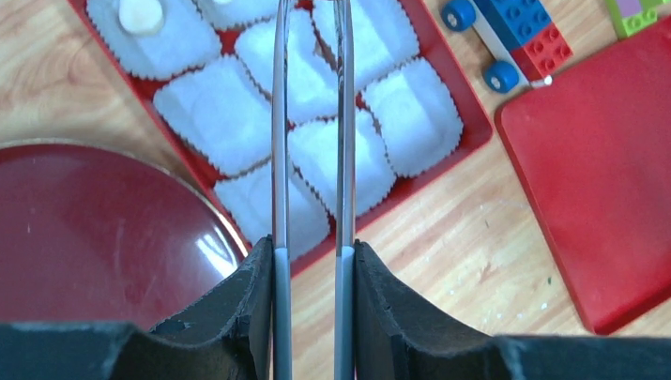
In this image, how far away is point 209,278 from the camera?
1.081 ft

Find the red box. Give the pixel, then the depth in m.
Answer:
[468,126], 0.330 m

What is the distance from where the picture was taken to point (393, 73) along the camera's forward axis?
0.326 meters

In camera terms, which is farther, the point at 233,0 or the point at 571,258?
the point at 571,258

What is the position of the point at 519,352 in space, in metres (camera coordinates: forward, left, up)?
(0.034, -0.015, -0.014)

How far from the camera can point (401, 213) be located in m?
0.359

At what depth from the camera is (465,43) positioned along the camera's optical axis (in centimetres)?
35.4

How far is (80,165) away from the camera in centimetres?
30.6

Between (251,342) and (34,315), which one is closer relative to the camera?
(251,342)

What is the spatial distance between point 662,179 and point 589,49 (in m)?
0.147

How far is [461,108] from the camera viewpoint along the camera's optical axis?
0.329 meters

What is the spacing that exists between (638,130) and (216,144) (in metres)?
0.386

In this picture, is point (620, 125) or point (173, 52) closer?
point (173, 52)

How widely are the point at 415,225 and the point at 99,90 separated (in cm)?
28.0

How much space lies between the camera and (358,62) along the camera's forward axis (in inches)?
12.88

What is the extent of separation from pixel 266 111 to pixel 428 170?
0.139 metres

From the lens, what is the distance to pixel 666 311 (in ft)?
1.365

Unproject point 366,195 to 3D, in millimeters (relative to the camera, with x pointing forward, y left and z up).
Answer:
(337, -25, -5)
